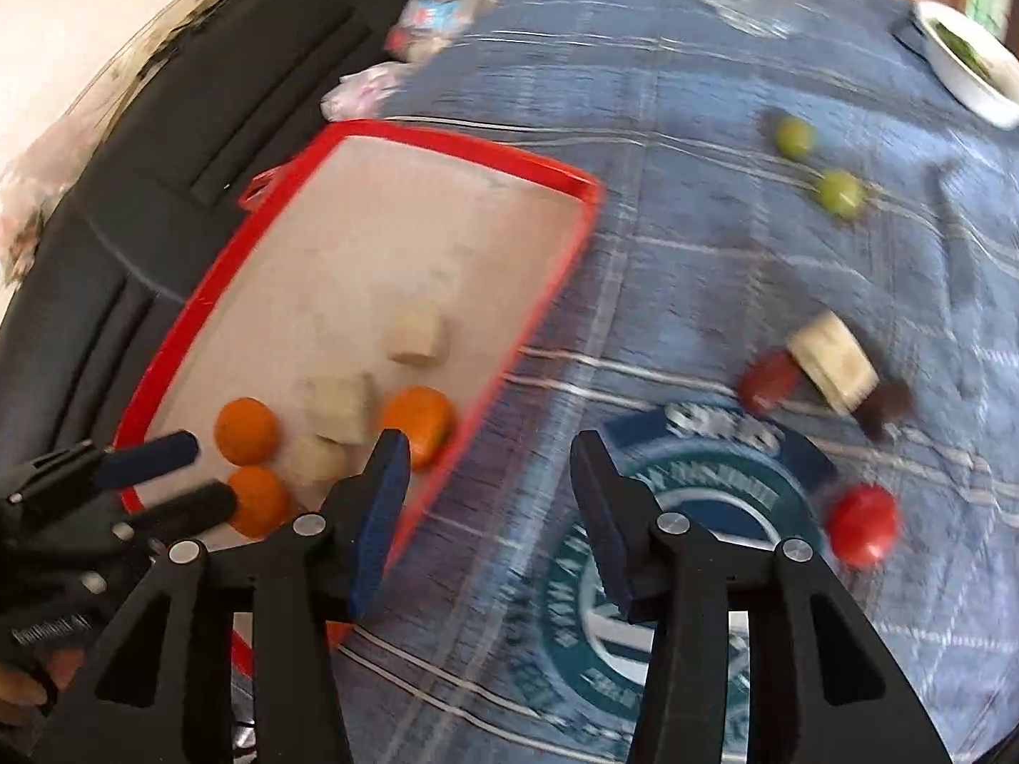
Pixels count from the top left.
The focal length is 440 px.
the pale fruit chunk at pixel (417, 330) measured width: 2.8 centimetres.
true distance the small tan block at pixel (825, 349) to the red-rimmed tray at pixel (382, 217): 24.3 centimetres.
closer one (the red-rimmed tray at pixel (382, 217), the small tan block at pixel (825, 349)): The small tan block.
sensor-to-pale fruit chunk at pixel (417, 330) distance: 19.7 centimetres.
